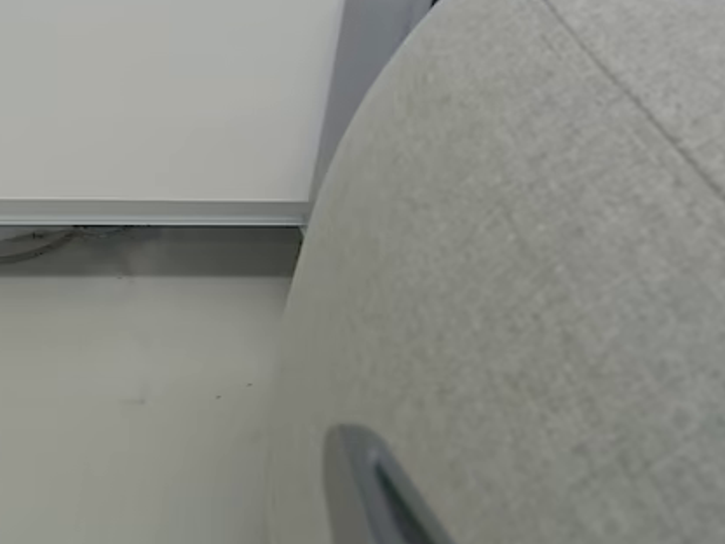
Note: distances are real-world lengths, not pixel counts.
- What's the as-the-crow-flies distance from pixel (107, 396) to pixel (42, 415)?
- 4.6 centimeters
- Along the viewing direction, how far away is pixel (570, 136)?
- 19.8 centimeters
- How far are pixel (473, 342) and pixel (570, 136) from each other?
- 4.8 centimeters
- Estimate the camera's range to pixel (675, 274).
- 15.6 centimeters
